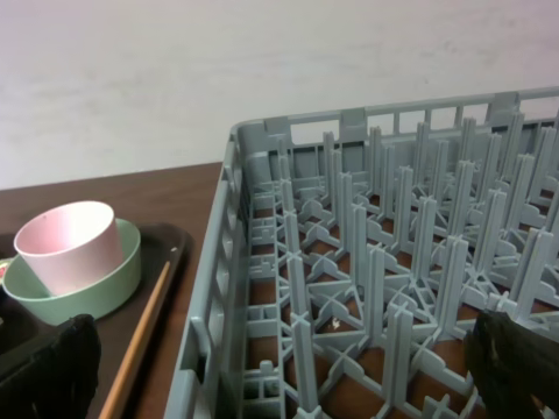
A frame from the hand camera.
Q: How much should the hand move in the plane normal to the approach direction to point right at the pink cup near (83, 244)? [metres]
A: 0.149 m left, then 0.074 m down
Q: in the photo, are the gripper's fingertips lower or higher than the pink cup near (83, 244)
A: lower
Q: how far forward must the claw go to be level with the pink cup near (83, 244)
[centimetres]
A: 17.7 cm
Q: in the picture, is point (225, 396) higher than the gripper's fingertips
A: no
